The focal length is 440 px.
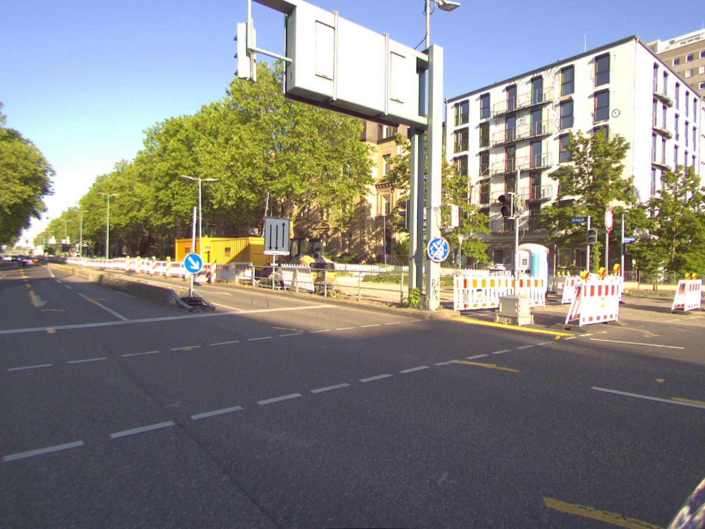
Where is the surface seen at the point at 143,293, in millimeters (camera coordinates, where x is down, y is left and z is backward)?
(1027, 7712, -16472)

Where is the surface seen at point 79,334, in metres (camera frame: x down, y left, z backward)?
(1.33, 5.34, -8.80)

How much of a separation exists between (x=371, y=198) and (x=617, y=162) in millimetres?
24068

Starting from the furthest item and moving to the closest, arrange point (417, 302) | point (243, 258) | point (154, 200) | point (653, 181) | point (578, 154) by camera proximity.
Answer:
point (154, 200) → point (653, 181) → point (578, 154) → point (243, 258) → point (417, 302)

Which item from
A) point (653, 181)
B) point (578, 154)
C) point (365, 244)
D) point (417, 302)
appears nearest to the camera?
point (417, 302)

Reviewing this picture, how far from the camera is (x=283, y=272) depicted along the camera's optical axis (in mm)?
18384

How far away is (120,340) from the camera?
815cm

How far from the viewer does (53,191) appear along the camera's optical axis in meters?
69.5

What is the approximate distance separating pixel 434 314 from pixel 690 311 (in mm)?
9302

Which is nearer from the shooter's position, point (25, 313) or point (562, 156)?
point (25, 313)

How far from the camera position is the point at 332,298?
14563 mm

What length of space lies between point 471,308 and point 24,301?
588 inches

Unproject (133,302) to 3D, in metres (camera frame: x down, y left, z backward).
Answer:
(1.20, 7.21, -14.71)

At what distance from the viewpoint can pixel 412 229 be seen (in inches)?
481

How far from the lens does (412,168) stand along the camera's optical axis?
1222 cm

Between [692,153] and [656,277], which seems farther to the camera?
[692,153]

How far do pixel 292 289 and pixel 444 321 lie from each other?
8.69 m

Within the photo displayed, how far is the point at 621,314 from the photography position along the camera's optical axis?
12432mm

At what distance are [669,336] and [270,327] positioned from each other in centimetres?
825

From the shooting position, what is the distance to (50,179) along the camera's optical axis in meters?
68.1

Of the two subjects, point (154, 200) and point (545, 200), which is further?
point (154, 200)

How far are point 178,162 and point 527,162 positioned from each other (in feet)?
137

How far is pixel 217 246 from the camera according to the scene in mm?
27893
